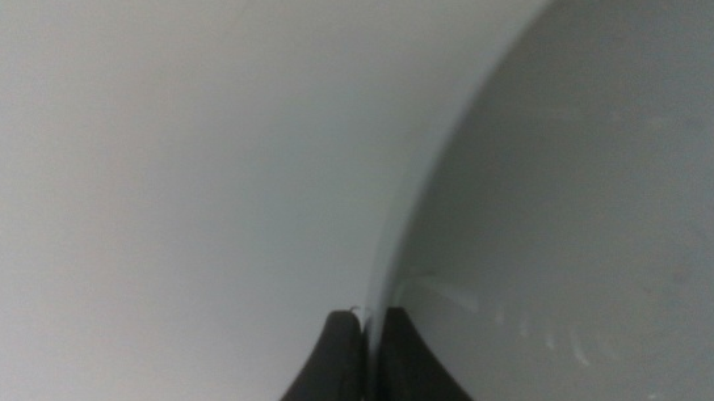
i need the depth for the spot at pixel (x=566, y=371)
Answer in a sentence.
I'd estimate 14.5 cm.
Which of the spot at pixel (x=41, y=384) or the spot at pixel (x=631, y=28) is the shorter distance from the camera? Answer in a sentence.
That would be the spot at pixel (x=631, y=28).
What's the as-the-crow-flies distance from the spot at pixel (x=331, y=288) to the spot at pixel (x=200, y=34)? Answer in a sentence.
It comes to 7.9 cm.
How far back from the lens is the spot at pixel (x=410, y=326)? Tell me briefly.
10.7 cm from the camera.
